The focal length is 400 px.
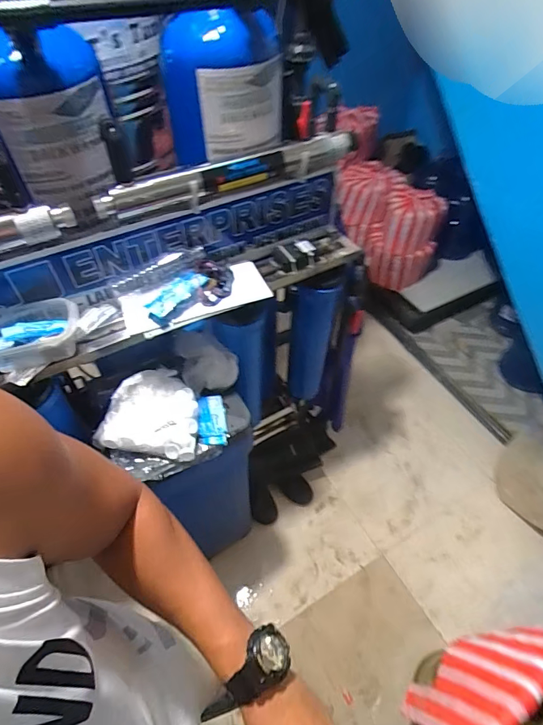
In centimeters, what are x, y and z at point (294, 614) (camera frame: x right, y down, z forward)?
(7.8, 85.1, 134.2)

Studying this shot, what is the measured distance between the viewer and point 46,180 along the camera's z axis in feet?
2.29

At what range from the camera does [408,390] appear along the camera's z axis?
6.141 ft

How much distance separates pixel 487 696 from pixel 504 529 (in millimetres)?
768

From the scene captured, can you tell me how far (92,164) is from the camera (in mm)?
713

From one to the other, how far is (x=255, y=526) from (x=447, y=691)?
766 mm

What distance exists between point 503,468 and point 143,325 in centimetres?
144.9

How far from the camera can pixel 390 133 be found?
2362 mm

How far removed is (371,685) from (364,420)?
2.990ft

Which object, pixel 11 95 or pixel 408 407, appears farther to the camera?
pixel 408 407

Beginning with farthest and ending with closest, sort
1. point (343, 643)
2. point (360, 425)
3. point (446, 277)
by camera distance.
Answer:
1. point (446, 277)
2. point (360, 425)
3. point (343, 643)

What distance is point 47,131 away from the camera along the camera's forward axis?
0.64 m

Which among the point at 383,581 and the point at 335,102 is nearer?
the point at 335,102

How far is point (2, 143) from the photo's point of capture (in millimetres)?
664

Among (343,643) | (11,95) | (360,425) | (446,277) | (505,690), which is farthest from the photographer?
(446,277)

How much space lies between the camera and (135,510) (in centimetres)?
41.4

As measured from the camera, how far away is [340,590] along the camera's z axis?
4.502ft

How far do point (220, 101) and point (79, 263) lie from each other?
41.0 centimetres

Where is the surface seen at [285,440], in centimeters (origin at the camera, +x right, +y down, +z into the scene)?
(5.9, 32.1, 163.4)

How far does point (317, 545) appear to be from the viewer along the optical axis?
1450mm

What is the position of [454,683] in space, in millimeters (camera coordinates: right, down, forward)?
(423, 740, 917)

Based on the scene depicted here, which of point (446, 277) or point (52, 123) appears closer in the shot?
point (52, 123)

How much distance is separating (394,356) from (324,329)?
0.95 meters
